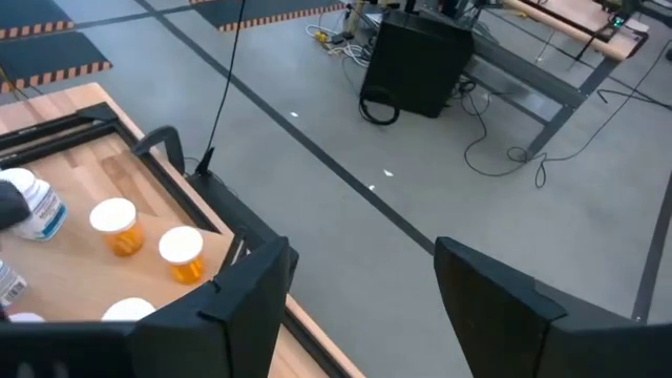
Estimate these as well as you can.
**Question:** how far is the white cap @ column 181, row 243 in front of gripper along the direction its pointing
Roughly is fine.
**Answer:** Roughly 24 centimetres ahead of the tips.

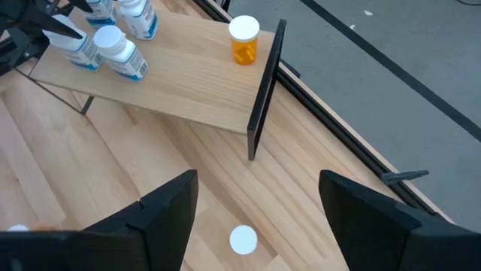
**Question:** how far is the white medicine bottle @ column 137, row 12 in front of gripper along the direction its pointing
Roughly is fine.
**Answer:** Roughly 33 centimetres ahead of the tips.

